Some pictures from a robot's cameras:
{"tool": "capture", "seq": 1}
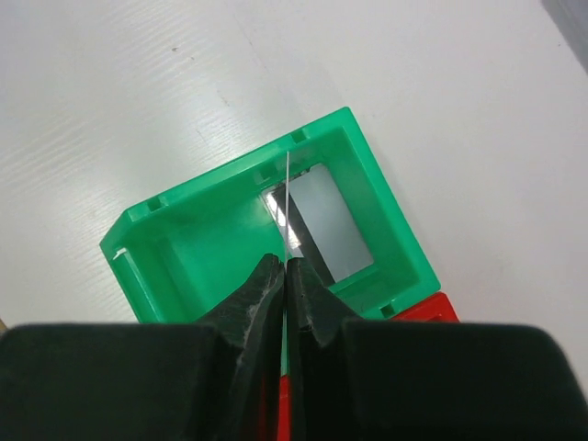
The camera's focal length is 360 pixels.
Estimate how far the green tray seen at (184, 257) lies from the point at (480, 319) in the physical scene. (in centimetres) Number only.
23.9
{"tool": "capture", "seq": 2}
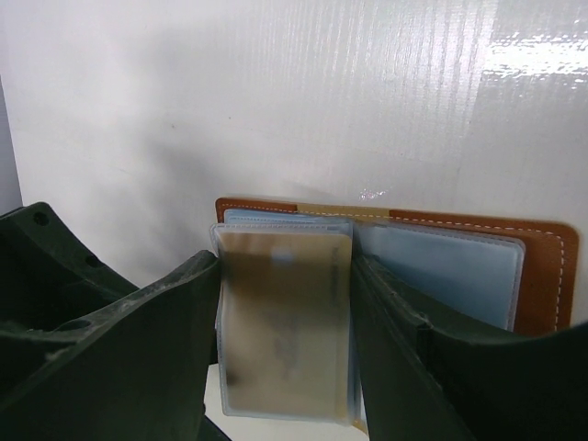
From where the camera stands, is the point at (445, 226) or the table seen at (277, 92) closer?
point at (445, 226)
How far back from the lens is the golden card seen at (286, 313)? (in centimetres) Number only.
15.0
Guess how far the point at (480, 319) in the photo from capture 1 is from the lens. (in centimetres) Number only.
28.7
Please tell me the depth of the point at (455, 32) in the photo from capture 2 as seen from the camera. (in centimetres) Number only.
11.4
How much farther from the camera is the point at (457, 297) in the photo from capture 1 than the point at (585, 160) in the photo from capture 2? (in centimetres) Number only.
18.7
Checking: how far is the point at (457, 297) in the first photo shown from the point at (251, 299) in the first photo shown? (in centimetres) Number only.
24.4
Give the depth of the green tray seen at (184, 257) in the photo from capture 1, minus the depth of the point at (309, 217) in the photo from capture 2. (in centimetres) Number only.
11.1
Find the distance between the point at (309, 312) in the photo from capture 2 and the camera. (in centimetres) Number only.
14.8
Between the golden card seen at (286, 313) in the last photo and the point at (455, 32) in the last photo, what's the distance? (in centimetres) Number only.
11.8
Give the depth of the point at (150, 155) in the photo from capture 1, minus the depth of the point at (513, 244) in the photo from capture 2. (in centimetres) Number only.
16.3
